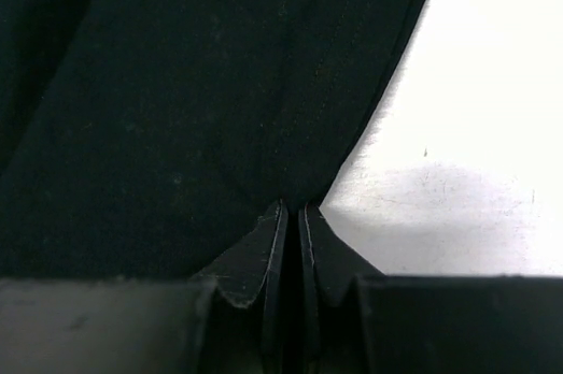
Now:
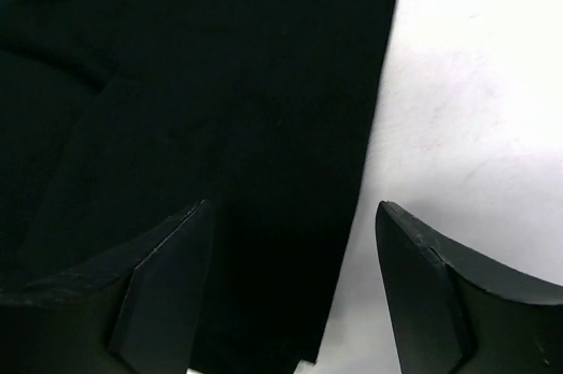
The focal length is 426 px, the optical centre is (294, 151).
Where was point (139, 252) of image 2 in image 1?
on the gripper
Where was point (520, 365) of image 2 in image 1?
on the gripper
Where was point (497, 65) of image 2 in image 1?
out of view
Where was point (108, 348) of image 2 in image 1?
on the gripper
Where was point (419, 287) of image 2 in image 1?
on the gripper
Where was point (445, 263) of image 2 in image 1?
on the gripper
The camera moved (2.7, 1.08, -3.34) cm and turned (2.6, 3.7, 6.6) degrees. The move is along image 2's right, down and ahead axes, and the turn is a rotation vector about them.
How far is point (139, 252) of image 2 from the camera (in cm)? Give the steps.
Match in image 1: it moves with the camera, so can't triangulate
Estimated depth ≈ 9.5 cm
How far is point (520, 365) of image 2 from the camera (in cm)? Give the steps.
Match in image 1: it moves with the camera, so can't triangulate
Estimated depth ≈ 5.5 cm
